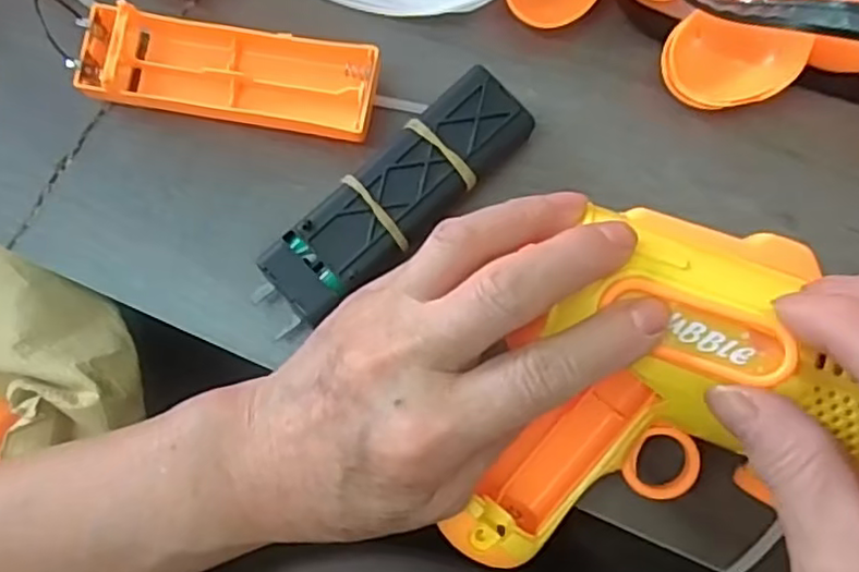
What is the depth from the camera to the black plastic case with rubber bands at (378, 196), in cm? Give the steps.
Edge pixels: (286, 301), (509, 92)
Actual span parallel to the image plane ≈ 11.1 cm
Apparent span = √((509 − 286)² + (301 − 92)²) = 306 px
Focal length ≈ 710 px
Depth = focal length × actual span ÷ apparent span = 710 × 11.1 ÷ 306 = 25.8 cm
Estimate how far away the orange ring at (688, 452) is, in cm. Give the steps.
Edge pixels: (621, 466), (701, 465)
Actual span parallel to the image plane ≈ 2.6 cm
Apparent span = √((701 − 621)² + (466 − 465)²) = 80 px
Depth = focal length × actual span ÷ apparent span = 710 × 2.6 ÷ 80 = 23.1 cm
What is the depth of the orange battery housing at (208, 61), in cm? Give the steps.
Edge pixels: (81, 42), (376, 96)
Actual span parallel to the image plane ≈ 11.3 cm
Apparent span = √((376 − 81)² + (96 − 42)²) = 300 px
Depth = focal length × actual span ÷ apparent span = 710 × 11.3 ÷ 300 = 26.7 cm
